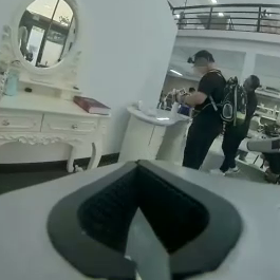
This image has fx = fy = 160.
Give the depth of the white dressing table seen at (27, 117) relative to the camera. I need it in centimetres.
~78 cm

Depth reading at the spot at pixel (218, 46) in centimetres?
~316 cm

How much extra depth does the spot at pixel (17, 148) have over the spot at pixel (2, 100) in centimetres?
~52 cm

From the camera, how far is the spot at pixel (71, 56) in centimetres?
~111 cm

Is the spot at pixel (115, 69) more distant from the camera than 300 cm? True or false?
false

